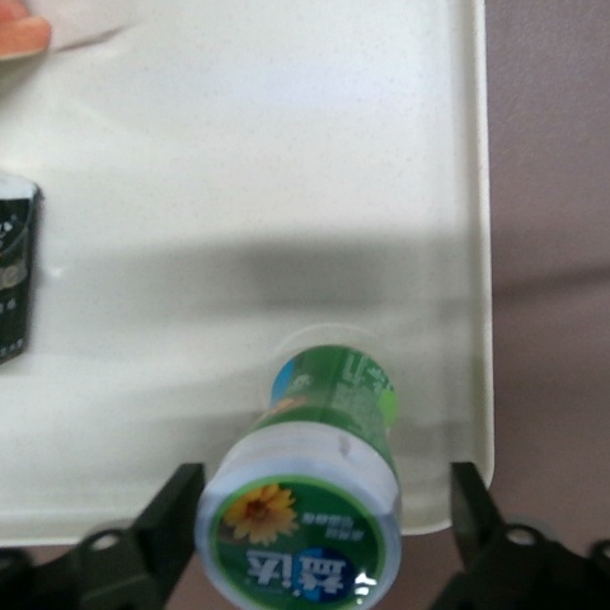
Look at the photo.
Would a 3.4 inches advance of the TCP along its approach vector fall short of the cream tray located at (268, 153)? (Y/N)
N
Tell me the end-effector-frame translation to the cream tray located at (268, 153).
It's 1.0 inches left, 4.1 inches up and 1.5 inches forward.
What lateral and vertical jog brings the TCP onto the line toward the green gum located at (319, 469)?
Correction is 0.0 inches left and 0.7 inches up.
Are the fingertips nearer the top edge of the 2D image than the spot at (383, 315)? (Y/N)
N.
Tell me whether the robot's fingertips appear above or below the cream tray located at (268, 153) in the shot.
The robot's fingertips appear below the cream tray located at (268, 153) in the shot.
